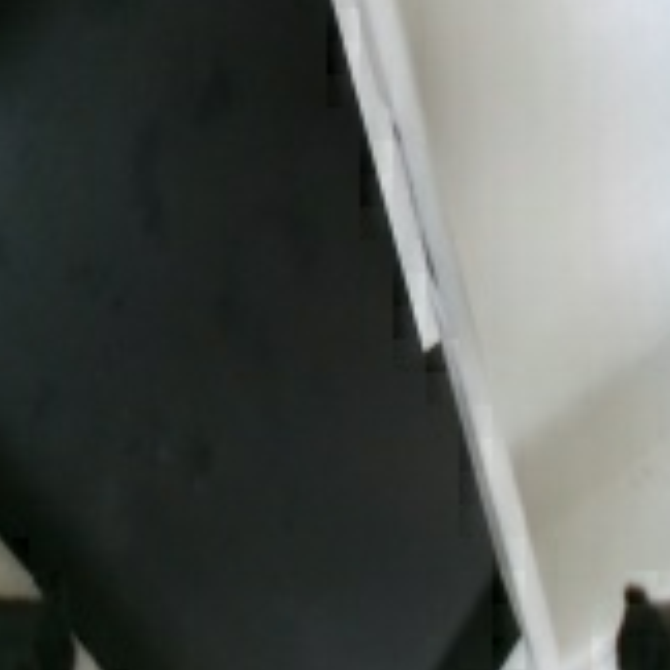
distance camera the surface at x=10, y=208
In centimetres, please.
22.5 cm
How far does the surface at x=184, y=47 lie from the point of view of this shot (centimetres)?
22.0 cm
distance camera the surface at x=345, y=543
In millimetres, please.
255 mm
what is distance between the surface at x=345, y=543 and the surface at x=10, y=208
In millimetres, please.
141 mm
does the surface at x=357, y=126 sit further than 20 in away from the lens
no
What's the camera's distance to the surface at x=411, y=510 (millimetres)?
254 mm
